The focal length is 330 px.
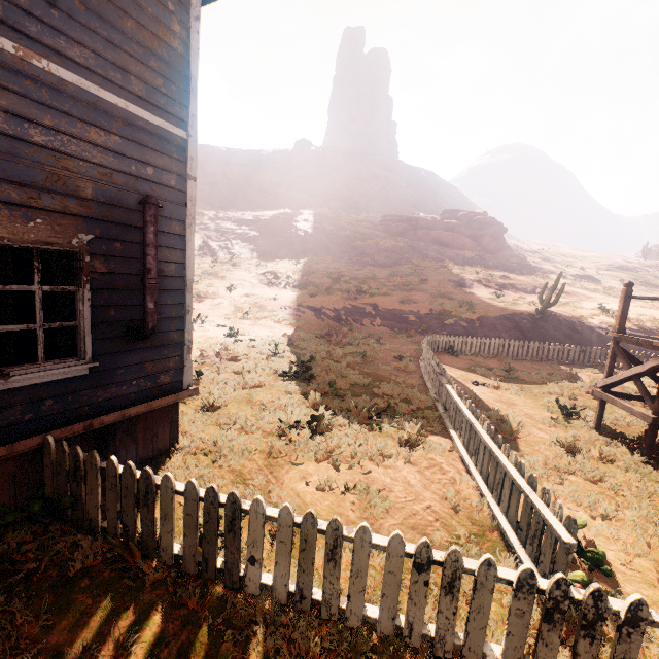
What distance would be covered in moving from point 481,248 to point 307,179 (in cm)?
3645

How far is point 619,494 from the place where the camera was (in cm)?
531

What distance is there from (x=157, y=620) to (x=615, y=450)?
852 cm

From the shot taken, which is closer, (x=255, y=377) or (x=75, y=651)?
(x=75, y=651)

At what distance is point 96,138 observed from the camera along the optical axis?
3.93 meters

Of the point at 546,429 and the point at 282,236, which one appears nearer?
the point at 546,429

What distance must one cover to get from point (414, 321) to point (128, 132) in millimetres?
19113

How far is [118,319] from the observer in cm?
446

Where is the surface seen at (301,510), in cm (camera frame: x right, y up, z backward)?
(-39, -250, -456)

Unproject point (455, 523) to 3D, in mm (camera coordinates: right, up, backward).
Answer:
(1721, -2648, -4496)

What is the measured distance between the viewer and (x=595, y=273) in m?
42.8

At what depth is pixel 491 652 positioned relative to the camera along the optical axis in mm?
2760

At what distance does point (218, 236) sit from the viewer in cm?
4284

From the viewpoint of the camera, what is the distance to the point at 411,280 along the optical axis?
2897cm

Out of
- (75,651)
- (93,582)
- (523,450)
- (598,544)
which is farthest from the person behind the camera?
(523,450)

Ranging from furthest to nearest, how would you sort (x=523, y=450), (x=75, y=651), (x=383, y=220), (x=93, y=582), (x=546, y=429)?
(x=383, y=220) → (x=546, y=429) → (x=523, y=450) → (x=93, y=582) → (x=75, y=651)

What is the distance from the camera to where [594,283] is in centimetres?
3572

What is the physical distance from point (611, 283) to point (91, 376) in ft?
154

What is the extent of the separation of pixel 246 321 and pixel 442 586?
18507 millimetres

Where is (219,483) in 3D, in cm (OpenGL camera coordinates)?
(-164, -230, -492)

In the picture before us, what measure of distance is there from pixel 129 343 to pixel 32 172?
2.21 meters

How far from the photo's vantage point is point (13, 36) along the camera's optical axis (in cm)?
320

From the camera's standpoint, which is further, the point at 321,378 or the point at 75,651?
the point at 321,378
